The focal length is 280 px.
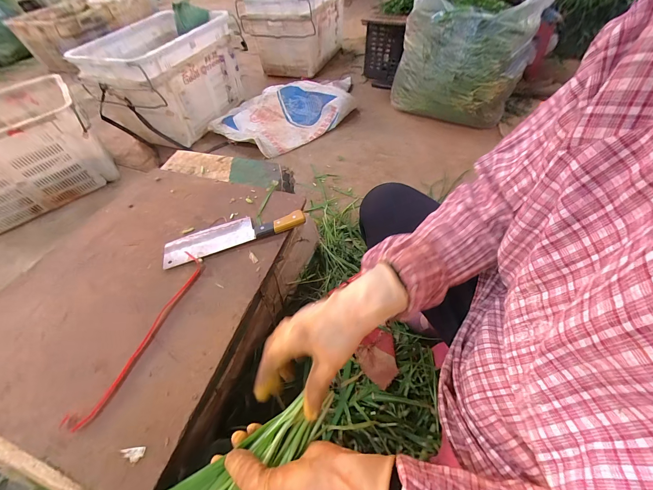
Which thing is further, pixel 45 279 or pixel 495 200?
pixel 45 279

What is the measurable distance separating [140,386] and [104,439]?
0.064m

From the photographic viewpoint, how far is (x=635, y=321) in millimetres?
131

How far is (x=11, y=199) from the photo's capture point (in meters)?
1.072

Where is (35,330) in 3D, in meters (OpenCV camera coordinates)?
(-0.470, 0.138, 0.446)

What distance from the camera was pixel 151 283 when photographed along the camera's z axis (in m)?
0.486

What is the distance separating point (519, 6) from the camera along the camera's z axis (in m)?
0.997

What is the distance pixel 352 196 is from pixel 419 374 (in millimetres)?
724

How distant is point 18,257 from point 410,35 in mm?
1780

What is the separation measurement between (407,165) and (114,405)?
117.0 centimetres

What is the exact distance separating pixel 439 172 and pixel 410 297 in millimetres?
988

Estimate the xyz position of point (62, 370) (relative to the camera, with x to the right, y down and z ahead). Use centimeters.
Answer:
(-38.7, 18.4, 40.5)

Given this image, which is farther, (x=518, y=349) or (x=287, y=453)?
(x=287, y=453)

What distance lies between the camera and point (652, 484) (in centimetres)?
14.2

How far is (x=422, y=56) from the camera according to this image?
120.4cm

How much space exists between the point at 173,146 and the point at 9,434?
1.308 meters

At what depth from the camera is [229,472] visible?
0.265 m

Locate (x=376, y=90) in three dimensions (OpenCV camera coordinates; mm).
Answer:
(276, -856, 1533)

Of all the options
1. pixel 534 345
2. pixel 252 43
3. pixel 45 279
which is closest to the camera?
pixel 534 345

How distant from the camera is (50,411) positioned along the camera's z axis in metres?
0.374

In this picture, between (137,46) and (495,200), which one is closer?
(495,200)

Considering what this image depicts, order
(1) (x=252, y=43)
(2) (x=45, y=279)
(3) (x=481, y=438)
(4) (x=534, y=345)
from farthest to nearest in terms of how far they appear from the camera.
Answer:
(1) (x=252, y=43)
(2) (x=45, y=279)
(3) (x=481, y=438)
(4) (x=534, y=345)

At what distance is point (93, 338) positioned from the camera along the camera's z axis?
43.0 cm
